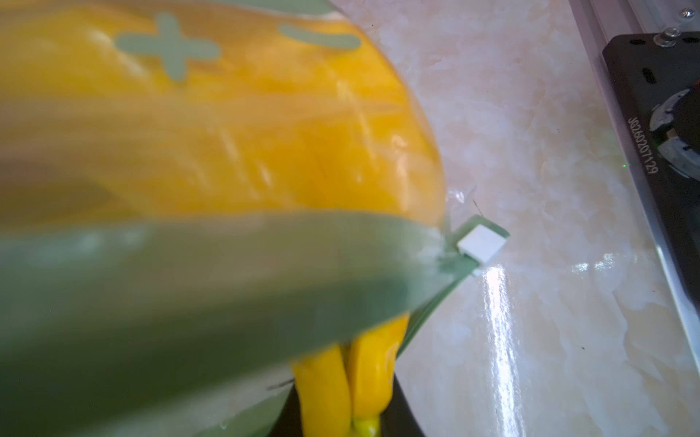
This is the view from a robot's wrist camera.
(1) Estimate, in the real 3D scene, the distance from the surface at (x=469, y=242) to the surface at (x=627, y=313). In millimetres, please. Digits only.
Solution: 88
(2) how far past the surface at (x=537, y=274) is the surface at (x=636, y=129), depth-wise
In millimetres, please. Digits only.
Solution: 25
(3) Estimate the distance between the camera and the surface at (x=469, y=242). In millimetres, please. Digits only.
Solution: 161
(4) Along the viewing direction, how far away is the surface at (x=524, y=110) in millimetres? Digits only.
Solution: 195
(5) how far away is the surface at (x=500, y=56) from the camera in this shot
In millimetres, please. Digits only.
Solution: 220
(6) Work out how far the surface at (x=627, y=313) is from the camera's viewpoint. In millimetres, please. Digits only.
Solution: 137
